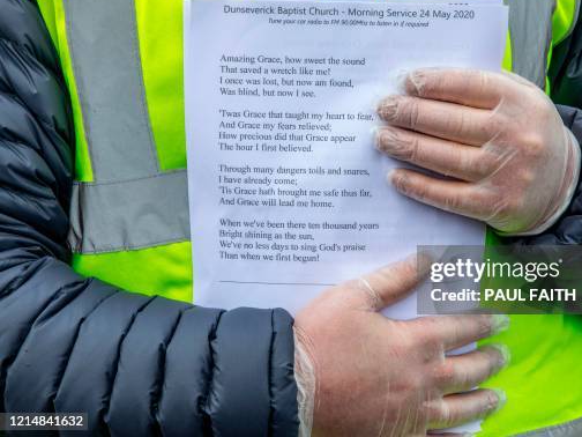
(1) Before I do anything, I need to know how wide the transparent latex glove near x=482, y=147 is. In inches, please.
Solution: Approx. 3.8 in
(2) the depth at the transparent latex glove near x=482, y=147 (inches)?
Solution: Approx. 33.1 in
